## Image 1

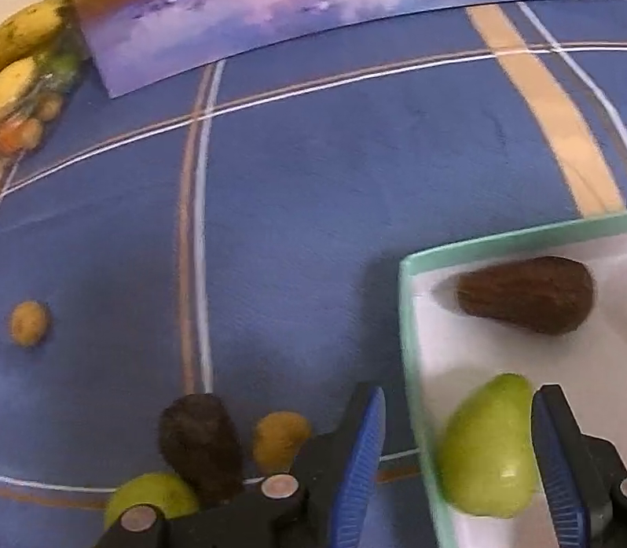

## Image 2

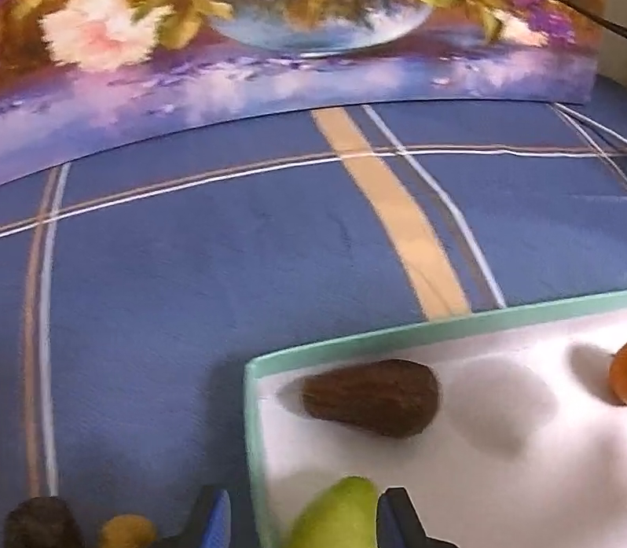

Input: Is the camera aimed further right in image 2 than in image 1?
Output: Yes
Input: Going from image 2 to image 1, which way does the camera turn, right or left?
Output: Left
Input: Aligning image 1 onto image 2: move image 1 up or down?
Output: Down
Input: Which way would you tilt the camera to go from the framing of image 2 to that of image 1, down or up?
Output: Down
